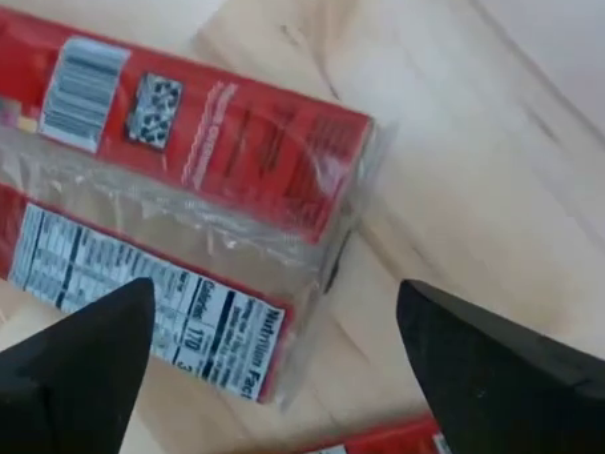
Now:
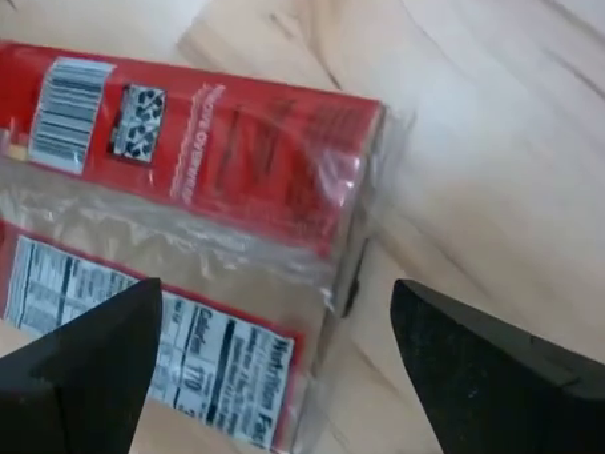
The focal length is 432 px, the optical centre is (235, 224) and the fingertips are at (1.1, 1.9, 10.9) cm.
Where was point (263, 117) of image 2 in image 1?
[272, 120]
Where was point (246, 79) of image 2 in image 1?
[256, 82]
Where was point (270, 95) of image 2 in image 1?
[278, 100]
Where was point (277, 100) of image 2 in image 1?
[284, 106]
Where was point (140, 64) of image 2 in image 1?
[155, 54]
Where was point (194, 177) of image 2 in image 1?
[205, 166]
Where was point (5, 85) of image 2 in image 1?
[14, 56]
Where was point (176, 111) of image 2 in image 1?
[191, 104]
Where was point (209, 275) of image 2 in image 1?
[213, 252]
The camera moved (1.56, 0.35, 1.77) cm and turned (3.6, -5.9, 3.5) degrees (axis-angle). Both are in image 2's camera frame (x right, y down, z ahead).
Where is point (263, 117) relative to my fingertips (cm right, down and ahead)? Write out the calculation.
Same point in image 1: (272, 120)
Lens distortion: small
Without the rotation = (272, 120) rotated by (-3.6, 5.9, -3.5) degrees = (311, 144)
Shift in x = 311 - 263 = 48 px
Pixels from centre = 311 - 235 = 76 px
Depth = (focal length * move right - pixels from centre * move ahead) / shift = (432 * 1.56 - 76 * 1.77) / 48 = (673.92 - 134.52) / 48 = 539.4 / 48 = 11.2 cm
Right of the camera = (x - centre x) * depth / focal length = (263 - 235) * 11.2 / 432 = 0.7 cm
Down from the camera = (y - centre y) * depth / focal length = (117 - 224) * 11.2 / 432 = -2.8 cm
From the fingertips = (right, down, depth) - fingertips = (0.7, -2.8, 11.2) - (1.1, 1.9, 10.9) = (-0.4, -4.7, 0.3) cm
Between the fingers? no
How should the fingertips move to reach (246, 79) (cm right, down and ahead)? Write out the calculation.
Same point in image 1: (256, 82)
Lens distortion: small
Without the rotation = (256, 82) rotated by (-3.6, 5.9, -3.5) degrees = (292, 108)
Shift in x = 292 - 246 = 46 px
Pixels from centre = 292 - 235 = 57 px
Depth = (focal length * move right - pixels from centre * move ahead) / shift = (432 * 1.56 - 57 * 1.77) / 46 = (673.92 - 100.89) / 46 = 573.03 / 46 = 12.5 cm
Right of the camera = (x - centre x) * depth / focal length = (246 - 235) * 12.5 / 432 = 0.3 cm
Down from the camera = (y - centre y) * depth / focal length = (79 - 224) * 12.5 / 432 = -4.2 cm
From the fingertips = (right, down, depth) - fingertips = (0.3, -4.2, 12.5) - (1.1, 1.9, 10.9) = (-0.8, -6.1, 1.6) cm
Between the fingers? no
